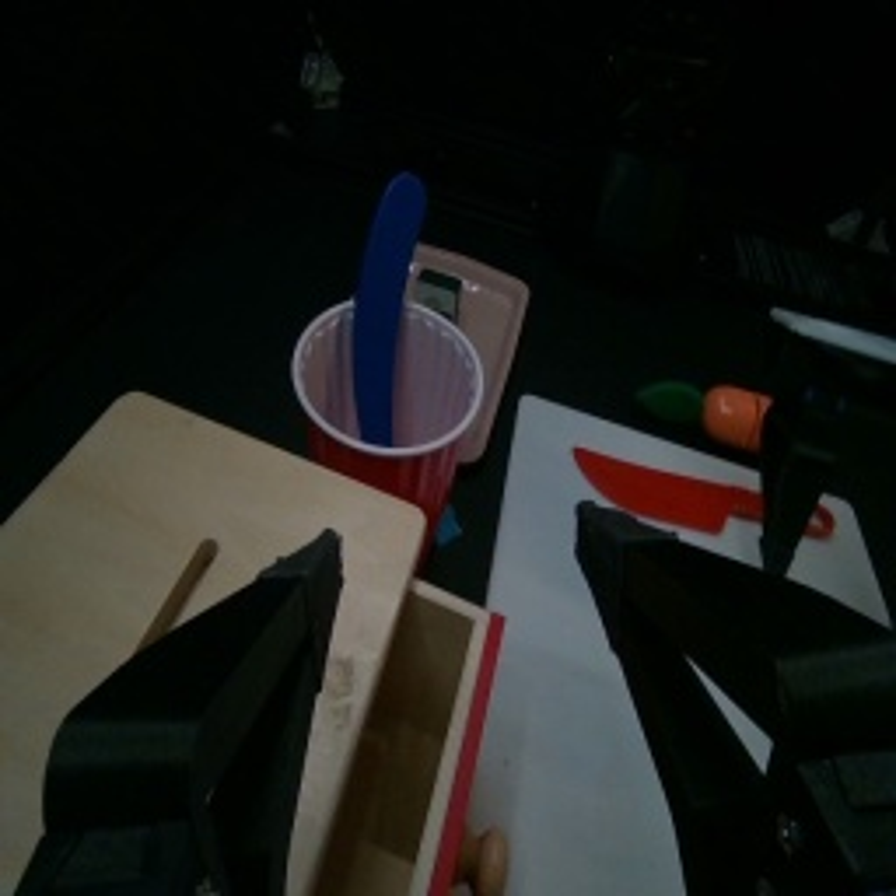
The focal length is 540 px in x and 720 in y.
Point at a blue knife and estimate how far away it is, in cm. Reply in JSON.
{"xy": [397, 267], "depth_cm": 29.4}
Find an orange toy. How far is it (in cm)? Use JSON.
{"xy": [729, 411], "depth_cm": 40.9}
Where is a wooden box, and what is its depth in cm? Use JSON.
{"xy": [176, 596], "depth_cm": 18.9}
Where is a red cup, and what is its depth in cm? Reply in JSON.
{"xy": [432, 386], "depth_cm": 31.3}
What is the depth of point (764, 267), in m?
0.610
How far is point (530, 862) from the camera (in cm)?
24.7
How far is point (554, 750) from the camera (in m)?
0.277
